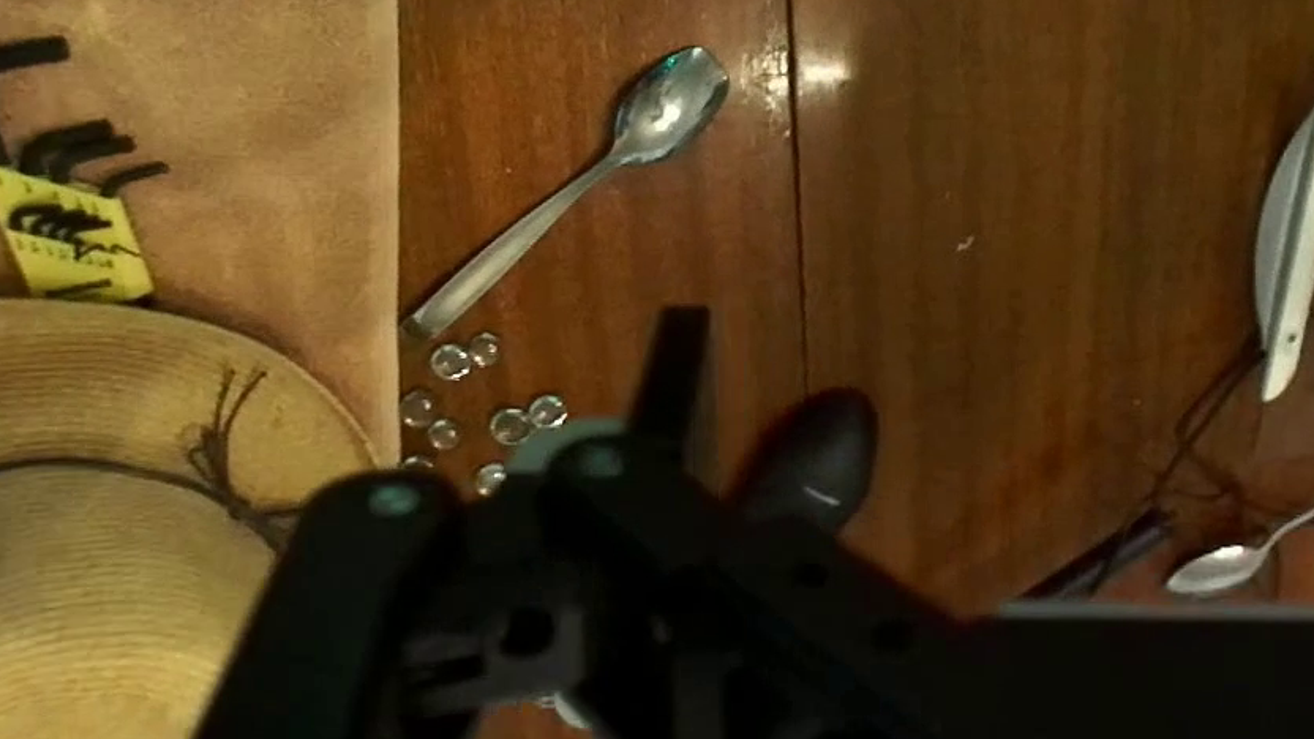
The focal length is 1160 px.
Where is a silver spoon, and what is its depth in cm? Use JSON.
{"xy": [672, 101], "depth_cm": 55.4}
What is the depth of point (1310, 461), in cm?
71.2
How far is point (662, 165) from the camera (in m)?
0.57
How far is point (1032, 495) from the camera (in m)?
0.68
